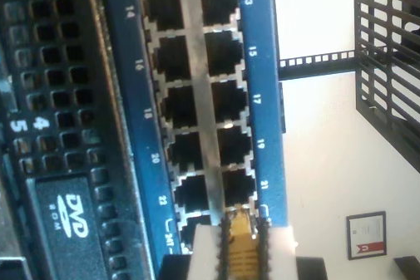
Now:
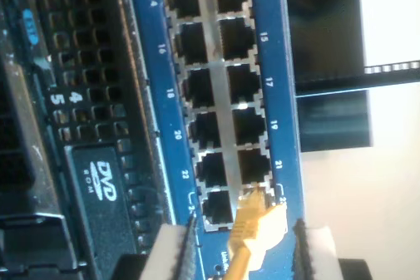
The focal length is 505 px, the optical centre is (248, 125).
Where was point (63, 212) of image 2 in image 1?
[24, 253]
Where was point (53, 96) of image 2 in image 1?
[14, 123]
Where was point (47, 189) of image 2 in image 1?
[7, 229]
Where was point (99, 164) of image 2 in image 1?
[68, 197]
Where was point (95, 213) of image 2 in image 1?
[62, 252]
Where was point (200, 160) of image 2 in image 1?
[179, 184]
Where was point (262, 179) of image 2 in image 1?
[246, 201]
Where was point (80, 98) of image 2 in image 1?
[46, 124]
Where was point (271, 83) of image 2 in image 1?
[259, 100]
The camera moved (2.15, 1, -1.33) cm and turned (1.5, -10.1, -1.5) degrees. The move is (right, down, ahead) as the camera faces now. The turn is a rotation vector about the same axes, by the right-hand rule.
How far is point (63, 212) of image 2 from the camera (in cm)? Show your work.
Same point in image 1: (24, 253)
Lens distortion: small
Corrected for the turn = (24, 253) rotated by (-1.5, 10.1, 1.5) degrees = (119, 255)
Parallax in x = 119 - 63 = 56 px
Pixels from centre = 119 - 248 = -129 px
Depth = (focal length × move right - pixels from centre × move ahead) / parallax = (505 × 2.15 - (-129) × (-1.33)) / 56 = (1085.75 - 171.57) / 56 = 914.18 / 56 = 16.3 cm
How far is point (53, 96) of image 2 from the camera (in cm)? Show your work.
Same point in image 1: (14, 123)
Lens distortion: small
Corrected for the turn = (14, 123) rotated by (-1.5, 10.1, 1.5) degrees = (115, 131)
Parallax in x = 115 - 53 = 62 px
Pixels from centre = 115 - 248 = -133 px
Depth = (focal length × move right - pixels from centre × move ahead) / parallax = (505 × 2.15 - (-133) × (-1.33)) / 62 = (1085.75 - 176.89) / 62 = 908.86 / 62 = 14.7 cm
